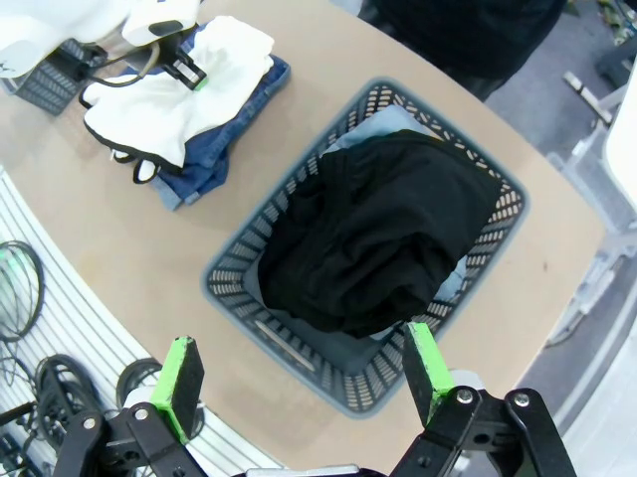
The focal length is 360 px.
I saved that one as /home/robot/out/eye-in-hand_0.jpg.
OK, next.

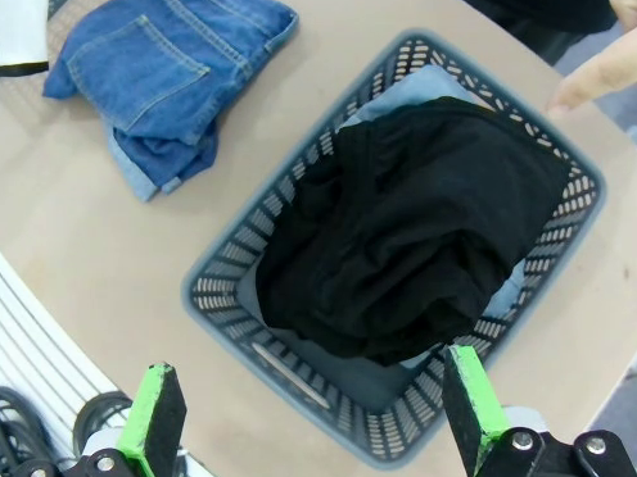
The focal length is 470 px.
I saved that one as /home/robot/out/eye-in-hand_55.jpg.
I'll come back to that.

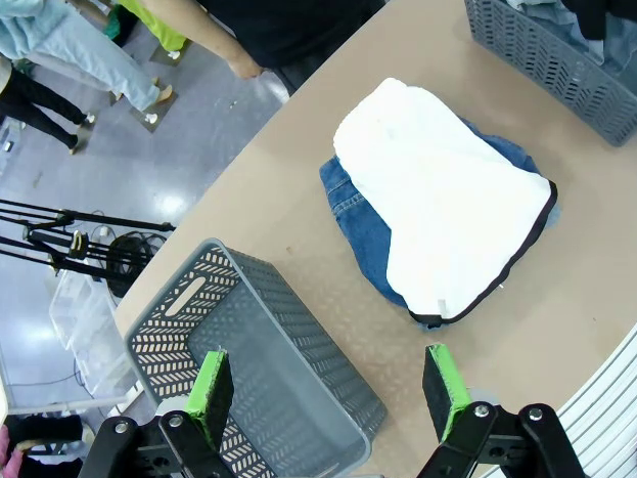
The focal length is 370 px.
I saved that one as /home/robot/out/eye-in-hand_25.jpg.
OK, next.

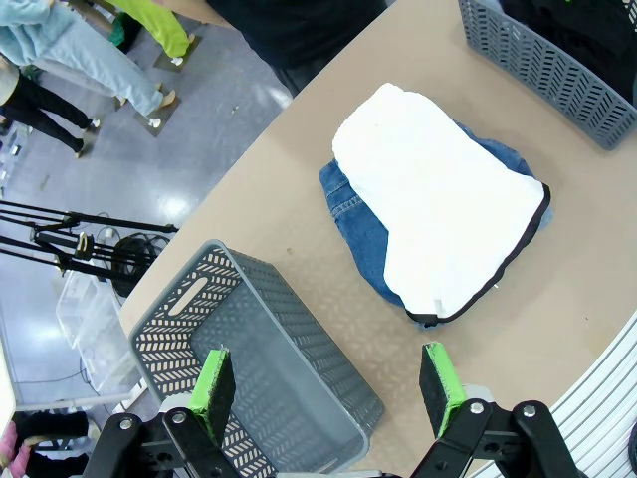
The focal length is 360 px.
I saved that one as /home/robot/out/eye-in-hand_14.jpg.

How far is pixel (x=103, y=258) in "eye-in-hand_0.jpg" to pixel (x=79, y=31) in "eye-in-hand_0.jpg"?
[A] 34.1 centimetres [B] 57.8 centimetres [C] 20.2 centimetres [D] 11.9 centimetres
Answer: A
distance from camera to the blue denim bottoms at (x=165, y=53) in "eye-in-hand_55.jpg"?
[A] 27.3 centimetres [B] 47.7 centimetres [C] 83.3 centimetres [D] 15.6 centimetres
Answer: B
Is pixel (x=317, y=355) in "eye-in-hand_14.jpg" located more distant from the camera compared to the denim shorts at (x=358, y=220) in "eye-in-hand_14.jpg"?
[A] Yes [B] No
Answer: B
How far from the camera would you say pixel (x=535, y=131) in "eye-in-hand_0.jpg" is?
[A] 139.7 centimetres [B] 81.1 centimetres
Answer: A
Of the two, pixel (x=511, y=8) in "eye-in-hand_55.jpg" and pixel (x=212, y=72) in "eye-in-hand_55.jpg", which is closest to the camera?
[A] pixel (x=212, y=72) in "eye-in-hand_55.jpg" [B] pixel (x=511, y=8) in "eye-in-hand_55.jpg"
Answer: A
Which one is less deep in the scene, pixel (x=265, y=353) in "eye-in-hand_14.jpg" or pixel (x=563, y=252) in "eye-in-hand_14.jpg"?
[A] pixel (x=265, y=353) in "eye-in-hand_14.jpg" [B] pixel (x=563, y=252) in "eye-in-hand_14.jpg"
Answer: B
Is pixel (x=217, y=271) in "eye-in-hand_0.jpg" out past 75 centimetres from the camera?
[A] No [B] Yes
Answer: A
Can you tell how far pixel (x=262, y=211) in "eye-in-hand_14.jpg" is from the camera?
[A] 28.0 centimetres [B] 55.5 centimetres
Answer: B
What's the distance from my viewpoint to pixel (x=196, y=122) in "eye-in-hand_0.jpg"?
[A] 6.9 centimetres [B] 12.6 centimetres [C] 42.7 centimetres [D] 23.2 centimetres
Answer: C
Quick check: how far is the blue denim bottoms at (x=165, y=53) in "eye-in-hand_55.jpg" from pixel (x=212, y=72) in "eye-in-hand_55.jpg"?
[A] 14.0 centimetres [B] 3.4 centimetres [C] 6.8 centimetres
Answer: C
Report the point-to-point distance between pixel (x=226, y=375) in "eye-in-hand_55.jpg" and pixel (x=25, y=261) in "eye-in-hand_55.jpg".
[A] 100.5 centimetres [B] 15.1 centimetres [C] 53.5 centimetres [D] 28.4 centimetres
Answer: D
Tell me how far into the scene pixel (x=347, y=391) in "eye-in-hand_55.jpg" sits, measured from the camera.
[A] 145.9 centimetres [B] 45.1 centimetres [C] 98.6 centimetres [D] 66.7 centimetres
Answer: B
